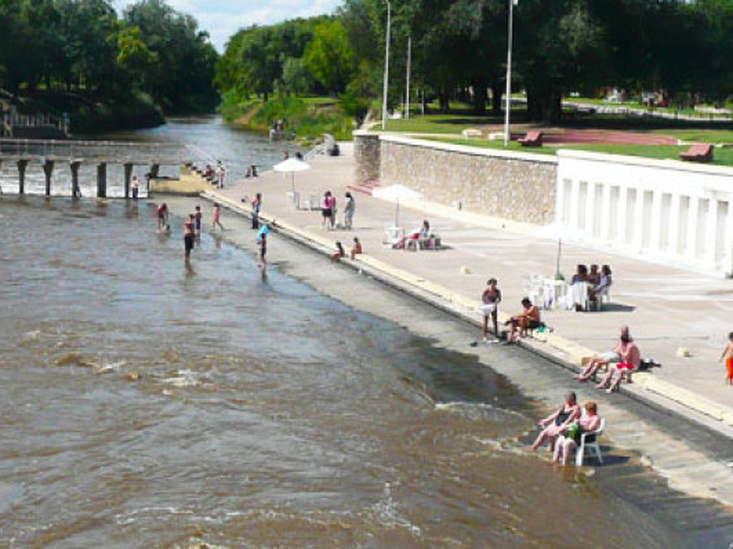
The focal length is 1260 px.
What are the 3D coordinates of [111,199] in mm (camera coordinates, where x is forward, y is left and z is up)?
(74934, 15178, 4453)

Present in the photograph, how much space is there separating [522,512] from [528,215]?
3358 centimetres

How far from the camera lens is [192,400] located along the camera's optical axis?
23.8 m

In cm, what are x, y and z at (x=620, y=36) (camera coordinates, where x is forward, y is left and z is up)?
(7801, -1576, 1475)

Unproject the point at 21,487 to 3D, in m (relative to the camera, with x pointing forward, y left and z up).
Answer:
(18.35, 5.04, -3.12)

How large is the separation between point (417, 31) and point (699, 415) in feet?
191

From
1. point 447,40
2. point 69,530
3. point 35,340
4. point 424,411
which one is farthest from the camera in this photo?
point 447,40

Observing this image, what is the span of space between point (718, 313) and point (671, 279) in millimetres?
5954

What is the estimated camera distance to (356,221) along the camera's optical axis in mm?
55415

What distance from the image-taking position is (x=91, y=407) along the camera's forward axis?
75.8ft

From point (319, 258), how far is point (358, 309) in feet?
35.8

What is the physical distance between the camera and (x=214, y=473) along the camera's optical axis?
19143 millimetres

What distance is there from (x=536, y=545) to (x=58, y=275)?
2789 cm

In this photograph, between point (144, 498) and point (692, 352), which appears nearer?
point (144, 498)

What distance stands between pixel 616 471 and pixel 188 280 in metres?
23.1

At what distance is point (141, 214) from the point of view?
212 feet

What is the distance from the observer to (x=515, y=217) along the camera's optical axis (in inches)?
2038

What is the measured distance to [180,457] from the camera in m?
20.0

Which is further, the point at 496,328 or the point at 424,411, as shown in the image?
the point at 496,328

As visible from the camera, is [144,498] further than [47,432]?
No

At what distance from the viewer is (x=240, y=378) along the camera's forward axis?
25886 millimetres

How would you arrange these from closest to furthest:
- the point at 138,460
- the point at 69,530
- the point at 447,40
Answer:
1. the point at 69,530
2. the point at 138,460
3. the point at 447,40

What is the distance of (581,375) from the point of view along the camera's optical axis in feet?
82.5
